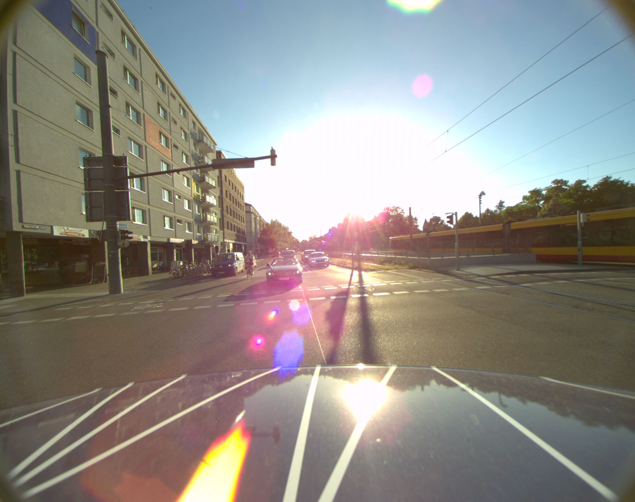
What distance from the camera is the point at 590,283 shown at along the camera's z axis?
8168 mm

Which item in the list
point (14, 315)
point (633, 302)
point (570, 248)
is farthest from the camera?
point (570, 248)

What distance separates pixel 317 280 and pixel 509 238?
57.8 ft

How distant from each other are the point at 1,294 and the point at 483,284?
24725mm

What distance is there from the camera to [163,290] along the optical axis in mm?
12410

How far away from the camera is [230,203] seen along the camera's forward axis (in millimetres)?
46181

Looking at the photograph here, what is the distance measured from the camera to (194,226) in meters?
29.1

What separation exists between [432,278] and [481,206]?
46416 mm

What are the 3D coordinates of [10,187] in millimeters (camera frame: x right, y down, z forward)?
(-14026, -2890, 10343)

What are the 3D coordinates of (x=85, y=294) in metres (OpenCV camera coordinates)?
(-12.18, 2.27, 11.81)

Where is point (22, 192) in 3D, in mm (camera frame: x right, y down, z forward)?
(-14026, -2787, 10760)

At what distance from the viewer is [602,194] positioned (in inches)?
2019

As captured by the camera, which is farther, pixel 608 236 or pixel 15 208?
pixel 608 236

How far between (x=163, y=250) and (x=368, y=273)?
24422mm

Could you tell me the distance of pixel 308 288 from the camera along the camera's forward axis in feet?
33.5

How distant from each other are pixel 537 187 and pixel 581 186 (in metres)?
30.2

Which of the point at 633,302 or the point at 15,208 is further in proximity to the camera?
the point at 15,208

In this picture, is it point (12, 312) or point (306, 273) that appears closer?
point (12, 312)

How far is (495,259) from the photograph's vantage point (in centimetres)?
1555

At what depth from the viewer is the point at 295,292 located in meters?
9.41

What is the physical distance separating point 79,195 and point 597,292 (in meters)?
24.3

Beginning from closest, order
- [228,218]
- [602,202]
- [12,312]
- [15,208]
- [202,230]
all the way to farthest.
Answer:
[12,312] < [15,208] < [202,230] < [228,218] < [602,202]

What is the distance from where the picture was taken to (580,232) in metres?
13.4
